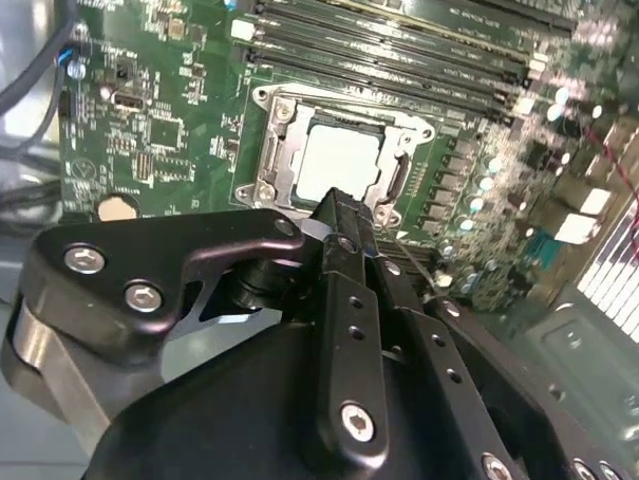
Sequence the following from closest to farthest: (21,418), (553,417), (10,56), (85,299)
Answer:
(85,299)
(553,417)
(21,418)
(10,56)

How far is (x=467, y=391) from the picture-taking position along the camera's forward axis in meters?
0.083

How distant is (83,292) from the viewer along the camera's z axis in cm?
6.6

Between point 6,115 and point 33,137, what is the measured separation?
0.015m

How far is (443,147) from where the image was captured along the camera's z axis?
245mm

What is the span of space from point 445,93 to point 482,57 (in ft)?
0.083

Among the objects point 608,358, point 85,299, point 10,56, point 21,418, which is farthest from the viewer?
point 608,358

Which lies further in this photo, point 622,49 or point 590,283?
point 590,283

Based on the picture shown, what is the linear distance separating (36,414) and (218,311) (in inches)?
4.68

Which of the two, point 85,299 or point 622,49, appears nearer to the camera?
point 85,299

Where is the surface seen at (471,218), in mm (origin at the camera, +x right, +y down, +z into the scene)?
(99, -14, 274)

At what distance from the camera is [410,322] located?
0.329 ft

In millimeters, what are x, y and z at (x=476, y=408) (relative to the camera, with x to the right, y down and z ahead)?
(30, 32, 79)

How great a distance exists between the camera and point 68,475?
0.151 m

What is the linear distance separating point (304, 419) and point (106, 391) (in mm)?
32

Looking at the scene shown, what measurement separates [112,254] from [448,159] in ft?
0.689

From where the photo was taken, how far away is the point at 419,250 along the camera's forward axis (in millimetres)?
280

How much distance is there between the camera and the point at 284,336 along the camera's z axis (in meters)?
0.086

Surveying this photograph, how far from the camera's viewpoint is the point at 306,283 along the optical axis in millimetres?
117

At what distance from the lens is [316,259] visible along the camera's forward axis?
0.393ft

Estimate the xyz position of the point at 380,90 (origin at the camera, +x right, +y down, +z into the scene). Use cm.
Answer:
(3.3, -8.0, 22.2)

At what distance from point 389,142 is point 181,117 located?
11.2 cm

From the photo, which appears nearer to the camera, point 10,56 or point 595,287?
point 10,56
